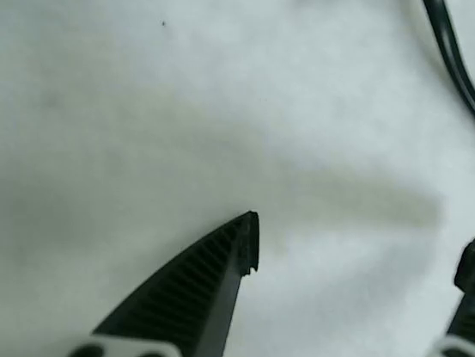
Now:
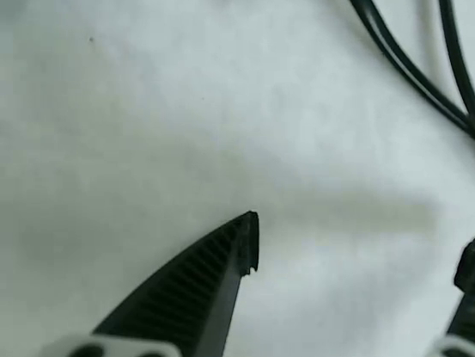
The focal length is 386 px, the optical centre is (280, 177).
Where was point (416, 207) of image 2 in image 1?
[454, 232]
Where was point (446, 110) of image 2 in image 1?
out of view
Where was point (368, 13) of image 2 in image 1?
[445, 36]
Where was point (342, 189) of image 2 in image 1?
[386, 206]
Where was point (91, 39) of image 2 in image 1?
[163, 23]
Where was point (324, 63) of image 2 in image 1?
[390, 79]
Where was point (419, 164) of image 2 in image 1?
[465, 191]
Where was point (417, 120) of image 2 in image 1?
[471, 148]
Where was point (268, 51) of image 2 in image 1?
[337, 60]
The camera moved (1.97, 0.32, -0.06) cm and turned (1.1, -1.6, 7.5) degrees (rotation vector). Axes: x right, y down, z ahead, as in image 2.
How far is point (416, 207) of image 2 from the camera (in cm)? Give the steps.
Match in image 1: (454, 232)
Lens distortion: small
With the camera's turn undone = (454, 232) rotated by (-1.1, 1.6, -7.5) degrees = (474, 216)
Shift in x = 474 − 416 = 58 px
Pixels from centre = 474 − 280 = 194 px
Depth = (focal length × move right − pixels from centre × move ahead) / shift = (386 × 1.97 − 194 × (-0.06)) / 58 = (760.42 − (-11.64)) / 58 = 772.06 / 58 = 13.3 cm
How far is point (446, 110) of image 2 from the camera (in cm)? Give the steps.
Match in image 1: out of view, so can't triangulate
Depth by eye ≈ 12.4 cm
